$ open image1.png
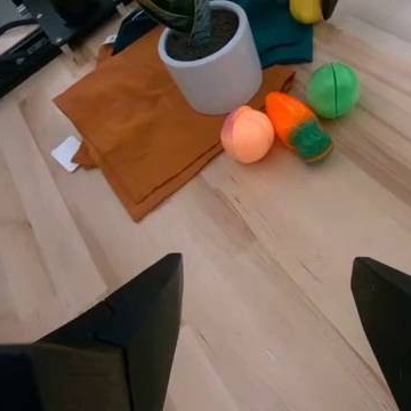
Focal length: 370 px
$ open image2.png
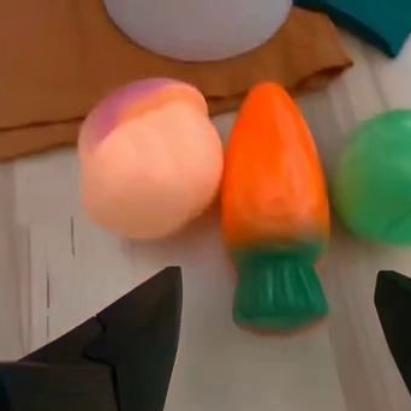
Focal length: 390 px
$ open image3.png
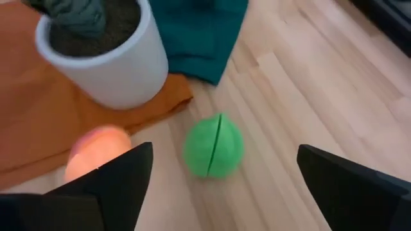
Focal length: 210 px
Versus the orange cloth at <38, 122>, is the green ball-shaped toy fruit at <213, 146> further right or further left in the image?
right
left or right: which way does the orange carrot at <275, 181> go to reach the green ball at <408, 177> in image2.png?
right
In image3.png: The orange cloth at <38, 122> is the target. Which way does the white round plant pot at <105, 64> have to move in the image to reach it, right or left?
left
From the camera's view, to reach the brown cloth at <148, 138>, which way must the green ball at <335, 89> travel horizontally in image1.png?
left
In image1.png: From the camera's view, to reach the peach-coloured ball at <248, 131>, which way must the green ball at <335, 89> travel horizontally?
left
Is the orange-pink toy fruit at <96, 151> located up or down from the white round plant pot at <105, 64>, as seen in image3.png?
down
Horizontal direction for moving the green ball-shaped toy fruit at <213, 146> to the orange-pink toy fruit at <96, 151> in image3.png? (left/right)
left
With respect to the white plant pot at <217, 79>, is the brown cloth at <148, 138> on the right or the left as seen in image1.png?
left
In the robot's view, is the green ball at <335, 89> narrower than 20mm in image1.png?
Nope.
